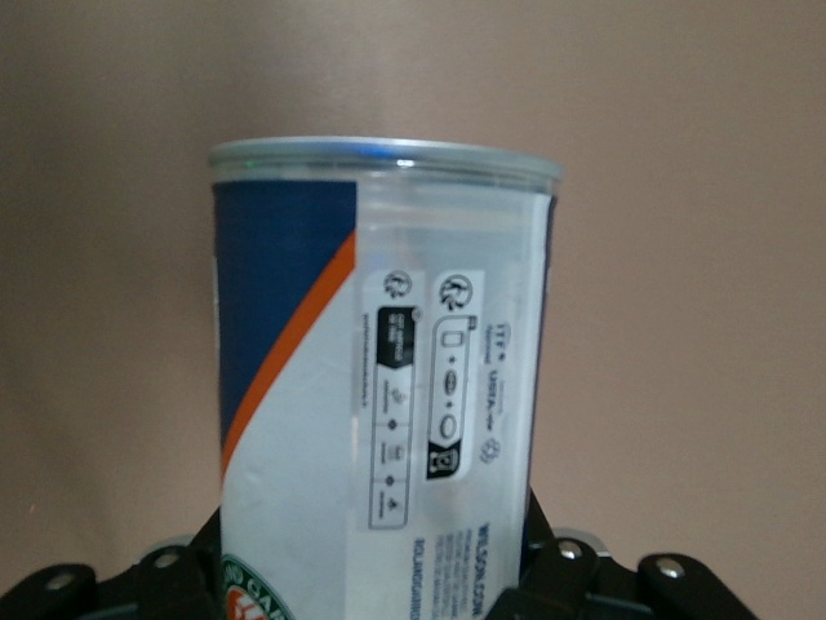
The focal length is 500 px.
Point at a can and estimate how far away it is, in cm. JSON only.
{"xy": [382, 264], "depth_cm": 8.9}
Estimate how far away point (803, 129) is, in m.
0.293
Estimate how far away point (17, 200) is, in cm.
22.2
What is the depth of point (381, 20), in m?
0.252
